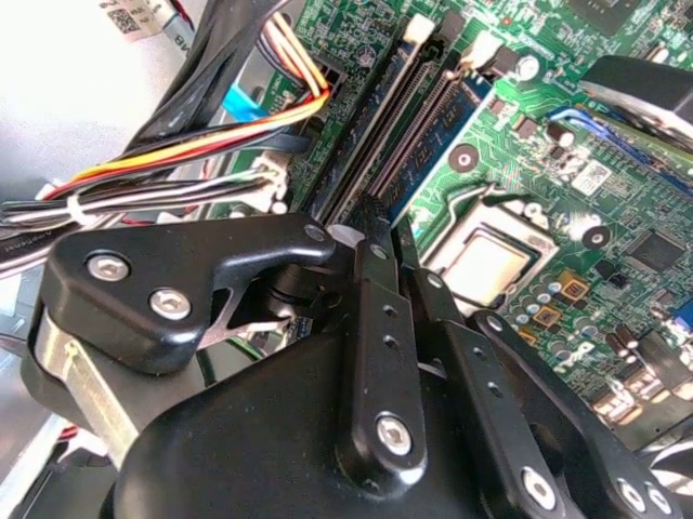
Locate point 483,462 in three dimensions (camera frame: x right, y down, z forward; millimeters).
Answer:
(23, 35, 72)

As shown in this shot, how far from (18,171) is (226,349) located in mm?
131

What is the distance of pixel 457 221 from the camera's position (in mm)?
185

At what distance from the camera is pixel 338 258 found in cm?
12.3

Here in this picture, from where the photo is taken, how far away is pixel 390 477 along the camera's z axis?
0.200 ft

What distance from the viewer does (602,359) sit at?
23.3 cm

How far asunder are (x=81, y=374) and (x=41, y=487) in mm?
190

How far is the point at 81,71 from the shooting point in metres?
0.170

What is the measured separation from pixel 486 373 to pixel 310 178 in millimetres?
113

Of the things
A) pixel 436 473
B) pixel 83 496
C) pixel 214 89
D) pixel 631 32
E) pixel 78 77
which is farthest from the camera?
pixel 83 496

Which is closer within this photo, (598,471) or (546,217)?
(598,471)

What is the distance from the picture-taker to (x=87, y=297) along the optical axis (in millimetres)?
67

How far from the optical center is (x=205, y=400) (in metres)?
0.064

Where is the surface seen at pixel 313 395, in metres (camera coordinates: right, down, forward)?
(-0.005, 0.024, 0.074)

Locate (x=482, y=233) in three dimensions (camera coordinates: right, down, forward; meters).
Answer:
(0.059, -0.010, 0.185)

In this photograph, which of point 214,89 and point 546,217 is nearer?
point 214,89

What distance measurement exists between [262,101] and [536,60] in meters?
0.101

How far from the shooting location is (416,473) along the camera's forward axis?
6.3 cm

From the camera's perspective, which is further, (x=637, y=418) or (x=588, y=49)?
(x=637, y=418)

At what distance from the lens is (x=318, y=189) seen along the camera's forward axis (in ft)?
0.568

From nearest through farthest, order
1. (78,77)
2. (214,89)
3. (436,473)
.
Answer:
(436,473), (214,89), (78,77)

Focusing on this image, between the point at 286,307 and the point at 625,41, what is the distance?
0.149m

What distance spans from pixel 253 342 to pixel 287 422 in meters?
0.155
